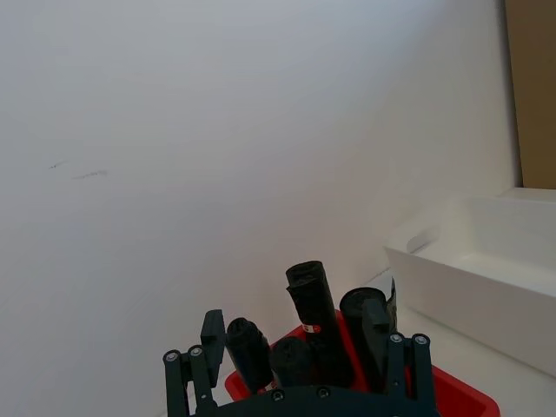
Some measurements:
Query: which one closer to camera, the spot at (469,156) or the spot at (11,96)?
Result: the spot at (11,96)
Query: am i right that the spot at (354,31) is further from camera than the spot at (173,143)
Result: yep
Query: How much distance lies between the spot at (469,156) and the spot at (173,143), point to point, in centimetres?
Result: 60.4 cm
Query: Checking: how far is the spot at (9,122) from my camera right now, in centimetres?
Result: 38.0 cm
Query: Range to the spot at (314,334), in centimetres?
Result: 41.2 cm
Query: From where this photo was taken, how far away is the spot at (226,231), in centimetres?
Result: 50.5 cm
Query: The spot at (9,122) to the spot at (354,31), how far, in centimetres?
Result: 50.5 cm
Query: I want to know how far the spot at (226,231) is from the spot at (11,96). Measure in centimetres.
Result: 30.1 cm
